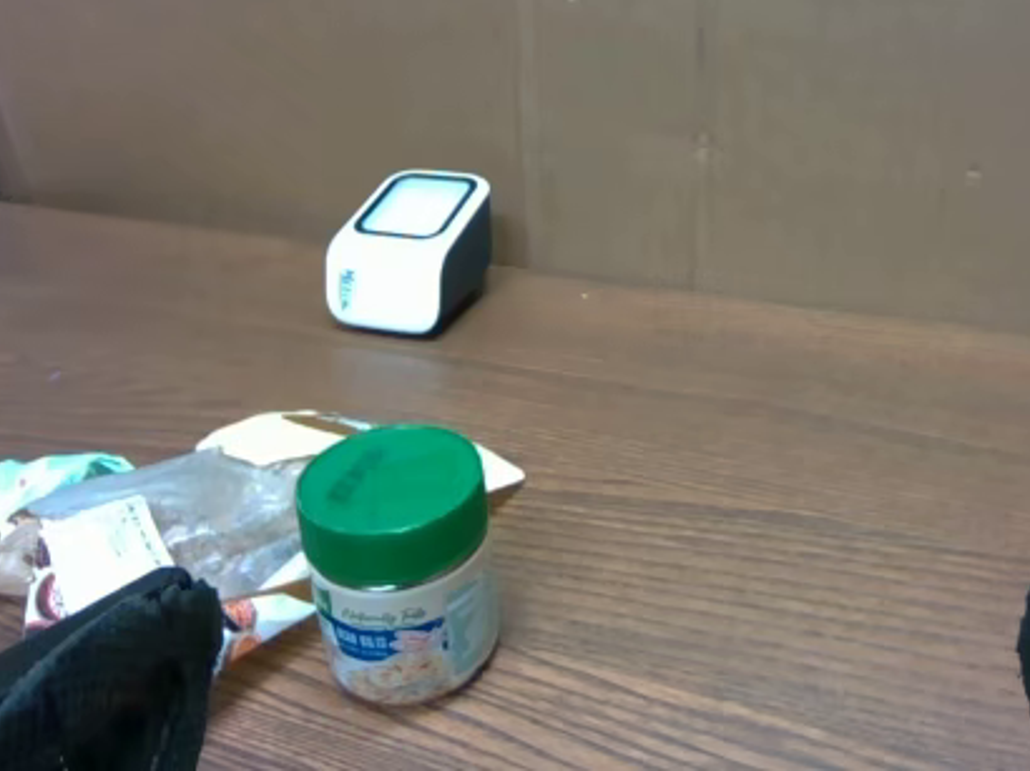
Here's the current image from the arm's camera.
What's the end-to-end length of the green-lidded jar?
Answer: about 100 millimetres
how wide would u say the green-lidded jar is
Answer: about 60 millimetres
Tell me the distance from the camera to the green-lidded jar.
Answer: about 288 millimetres
